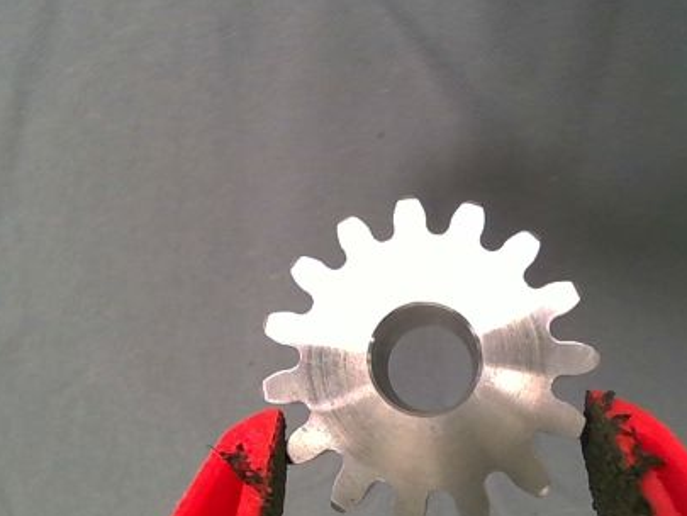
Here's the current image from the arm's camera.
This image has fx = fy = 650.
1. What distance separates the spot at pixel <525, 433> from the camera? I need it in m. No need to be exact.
0.09 m
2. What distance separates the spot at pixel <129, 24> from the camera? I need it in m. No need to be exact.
0.16 m
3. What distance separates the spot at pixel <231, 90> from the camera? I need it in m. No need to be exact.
0.17 m
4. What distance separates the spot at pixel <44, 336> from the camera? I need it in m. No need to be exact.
0.20 m
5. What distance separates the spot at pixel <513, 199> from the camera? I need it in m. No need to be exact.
0.18 m
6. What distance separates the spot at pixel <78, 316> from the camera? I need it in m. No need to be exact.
0.20 m
